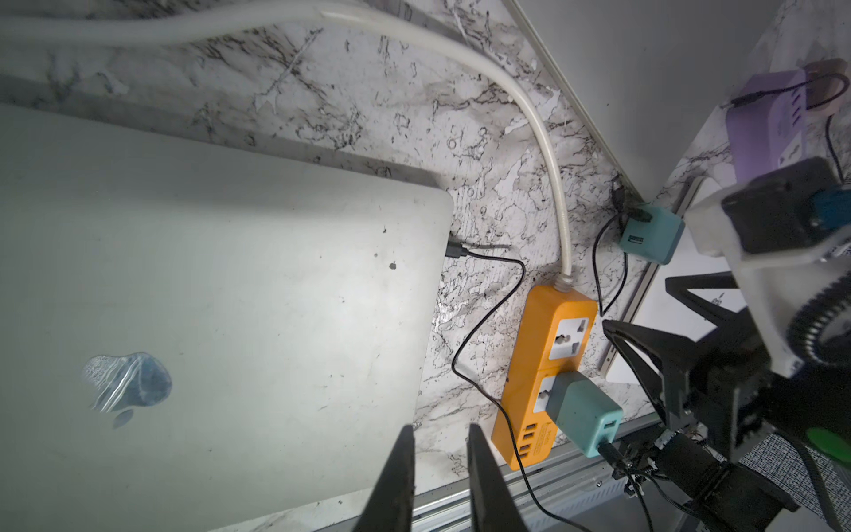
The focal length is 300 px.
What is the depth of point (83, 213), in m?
0.115
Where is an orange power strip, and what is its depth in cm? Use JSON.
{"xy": [560, 314], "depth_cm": 22.2}
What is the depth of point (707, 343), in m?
0.166
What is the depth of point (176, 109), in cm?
12.4
